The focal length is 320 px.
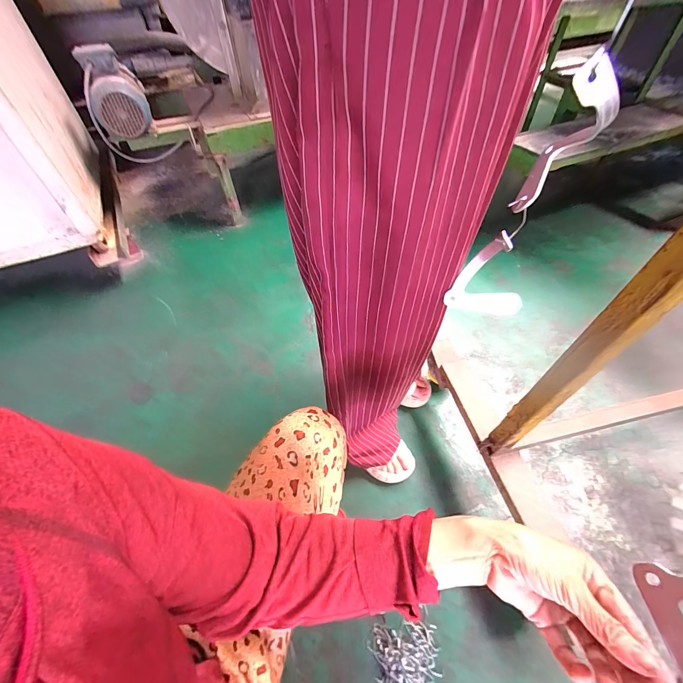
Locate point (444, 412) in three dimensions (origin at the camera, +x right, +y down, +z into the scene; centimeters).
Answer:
(25.8, 17.9, 80.6)

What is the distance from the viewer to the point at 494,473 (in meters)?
0.569

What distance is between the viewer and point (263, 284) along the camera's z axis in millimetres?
1131

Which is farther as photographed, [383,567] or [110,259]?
[110,259]

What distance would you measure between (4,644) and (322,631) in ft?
1.994

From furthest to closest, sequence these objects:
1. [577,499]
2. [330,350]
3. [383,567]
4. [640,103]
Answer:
[640,103], [577,499], [330,350], [383,567]

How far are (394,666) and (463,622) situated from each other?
5.57 inches

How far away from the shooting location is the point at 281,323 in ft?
3.334

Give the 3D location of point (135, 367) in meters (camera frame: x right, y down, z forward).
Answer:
(-0.599, 0.075, 0.932)

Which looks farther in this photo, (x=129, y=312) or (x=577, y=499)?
(x=129, y=312)

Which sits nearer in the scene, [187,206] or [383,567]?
[383,567]

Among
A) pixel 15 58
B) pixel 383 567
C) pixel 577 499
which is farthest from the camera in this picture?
pixel 15 58

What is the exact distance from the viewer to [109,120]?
0.958 meters

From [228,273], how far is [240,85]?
65.8 centimetres

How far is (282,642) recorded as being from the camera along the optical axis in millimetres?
384

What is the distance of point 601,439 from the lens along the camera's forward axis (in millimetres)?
756

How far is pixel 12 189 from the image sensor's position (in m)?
0.826

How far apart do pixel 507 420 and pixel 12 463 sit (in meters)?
0.547

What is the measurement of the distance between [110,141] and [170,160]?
74.1 centimetres

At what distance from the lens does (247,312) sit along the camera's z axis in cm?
105.9

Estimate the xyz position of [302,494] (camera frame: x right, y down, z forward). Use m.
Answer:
(-0.044, 0.171, 0.359)

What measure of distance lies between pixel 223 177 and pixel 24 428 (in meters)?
1.242

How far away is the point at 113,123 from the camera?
0.959 meters
